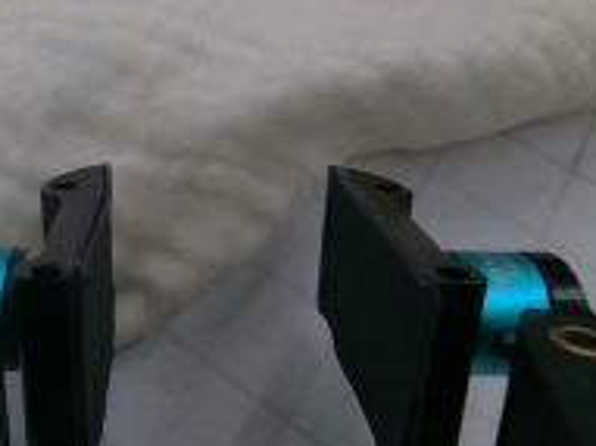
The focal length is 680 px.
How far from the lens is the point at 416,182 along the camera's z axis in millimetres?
136

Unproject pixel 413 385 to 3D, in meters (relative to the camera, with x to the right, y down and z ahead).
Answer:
(0.011, 0.017, 0.074)

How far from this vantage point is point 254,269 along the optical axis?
11.8cm

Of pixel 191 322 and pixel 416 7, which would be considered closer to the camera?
pixel 191 322

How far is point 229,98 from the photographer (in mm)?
112

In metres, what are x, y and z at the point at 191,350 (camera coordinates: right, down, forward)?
(-0.018, 0.021, 0.112)

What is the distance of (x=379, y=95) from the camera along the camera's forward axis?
118 millimetres

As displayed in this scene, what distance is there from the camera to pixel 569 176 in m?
0.153

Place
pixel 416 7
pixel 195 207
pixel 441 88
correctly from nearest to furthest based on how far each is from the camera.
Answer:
pixel 195 207
pixel 441 88
pixel 416 7

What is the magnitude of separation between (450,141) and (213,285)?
0.061 m

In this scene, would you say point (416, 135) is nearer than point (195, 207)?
No

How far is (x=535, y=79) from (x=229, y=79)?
6.1 centimetres

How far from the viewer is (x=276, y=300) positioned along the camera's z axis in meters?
0.119

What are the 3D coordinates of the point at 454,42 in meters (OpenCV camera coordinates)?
(0.027, -0.032, 0.126)

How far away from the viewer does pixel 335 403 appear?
11.5 centimetres

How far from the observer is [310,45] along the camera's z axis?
0.388 ft

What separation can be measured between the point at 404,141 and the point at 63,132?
0.064 m

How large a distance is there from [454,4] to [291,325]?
0.076 metres

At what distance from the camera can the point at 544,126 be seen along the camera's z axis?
158 mm

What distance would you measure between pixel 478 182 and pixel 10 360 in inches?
4.07

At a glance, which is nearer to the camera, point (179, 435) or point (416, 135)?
point (179, 435)

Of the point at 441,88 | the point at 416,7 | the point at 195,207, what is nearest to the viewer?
the point at 195,207

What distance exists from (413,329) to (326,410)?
0.044 meters
